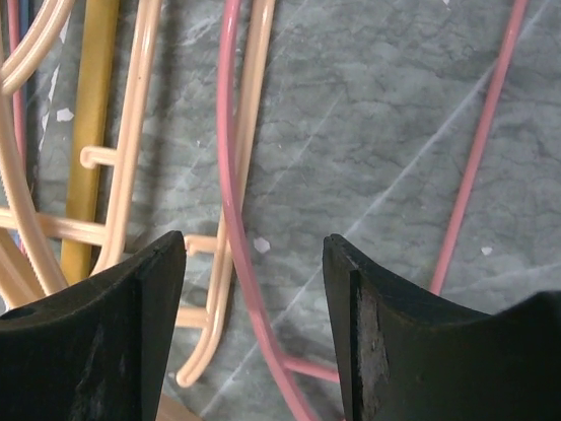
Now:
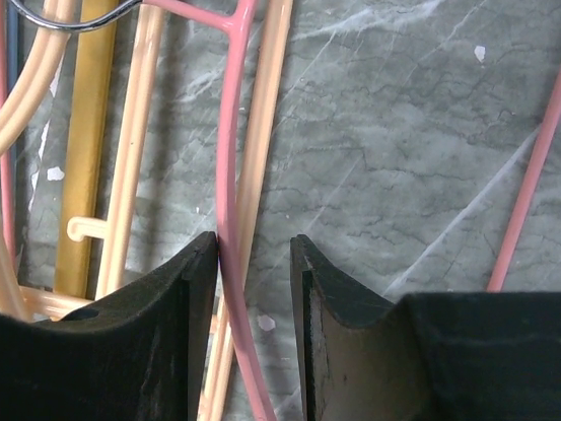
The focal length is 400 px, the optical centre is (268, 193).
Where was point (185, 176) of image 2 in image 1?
[186, 112]
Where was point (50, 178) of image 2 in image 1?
[59, 119]
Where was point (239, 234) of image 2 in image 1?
[237, 167]
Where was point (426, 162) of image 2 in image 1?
[401, 94]
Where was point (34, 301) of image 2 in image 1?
[50, 225]
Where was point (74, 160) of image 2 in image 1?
[84, 98]
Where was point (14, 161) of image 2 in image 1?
[26, 105]
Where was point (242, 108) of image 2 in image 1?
[239, 49]
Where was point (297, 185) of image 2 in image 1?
[288, 117]
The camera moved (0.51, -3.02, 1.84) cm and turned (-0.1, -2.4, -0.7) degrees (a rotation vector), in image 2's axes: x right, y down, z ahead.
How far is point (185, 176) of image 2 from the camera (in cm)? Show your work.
Same point in image 1: (186, 112)
Lens distortion: small
With the camera's turn undone = (186, 112) rotated by (0.1, 2.4, 0.7) degrees = (204, 111)
Shift in y = 111 - 176 = -65 px
Pixels from centre = 111 - 193 = -82 px
Depth = (focal length · move down - pixels from centre · move ahead) / shift = (400 · (-3.02) - (-82) · 1.84) / (-65) = (-1208 - (-150.88)) / (-65) = -1057.12 / (-65) = 16.3 cm
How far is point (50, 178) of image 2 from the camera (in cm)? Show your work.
Same point in image 1: (59, 119)
Lens distortion: small
With the camera's turn undone = (59, 119) rotated by (0.1, 2.4, 0.7) degrees = (81, 117)
Shift in y = 117 - 178 = -61 px
Pixels from centre = 117 - 193 = -76 px
Depth = (focal length · move down - pixels from centre · move ahead) / shift = (400 · (-3.02) - (-76) · 1.84) / (-61) = (-1208 - (-139.84)) / (-61) = -1068.16 / (-61) = 17.5 cm
